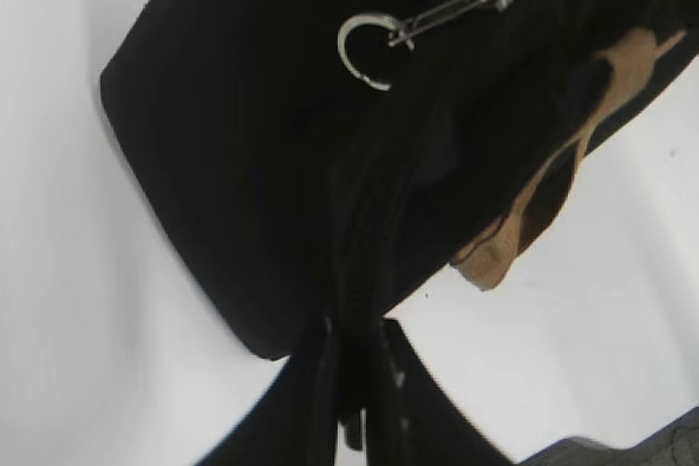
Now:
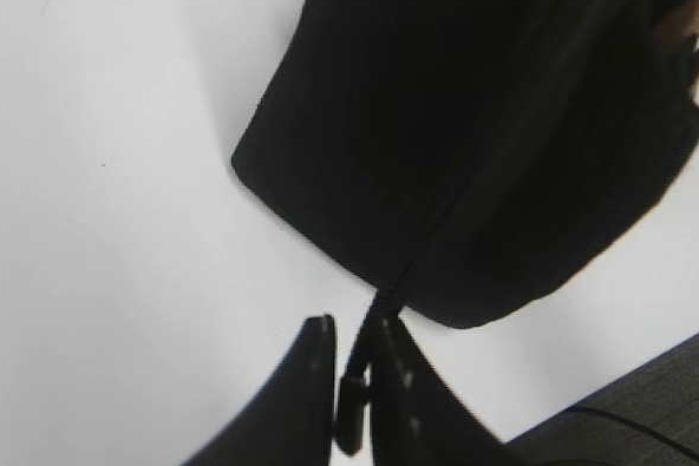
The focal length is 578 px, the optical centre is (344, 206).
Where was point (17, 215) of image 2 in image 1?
out of view
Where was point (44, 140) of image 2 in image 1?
out of view
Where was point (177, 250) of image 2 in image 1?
out of view
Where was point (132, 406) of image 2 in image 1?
out of view
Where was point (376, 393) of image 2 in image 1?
on the gripper
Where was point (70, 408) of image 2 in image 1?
out of view
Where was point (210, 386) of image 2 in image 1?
out of view
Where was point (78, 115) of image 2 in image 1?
out of view
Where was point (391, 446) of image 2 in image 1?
on the gripper
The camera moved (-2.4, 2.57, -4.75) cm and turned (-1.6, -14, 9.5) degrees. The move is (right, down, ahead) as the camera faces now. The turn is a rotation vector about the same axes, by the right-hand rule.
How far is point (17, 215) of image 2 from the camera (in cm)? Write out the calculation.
Match in image 1: out of view, so can't triangulate
Depth ≈ 25.9 cm
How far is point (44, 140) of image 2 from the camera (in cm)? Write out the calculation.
Match in image 1: out of view, so can't triangulate
Depth ≈ 27.5 cm
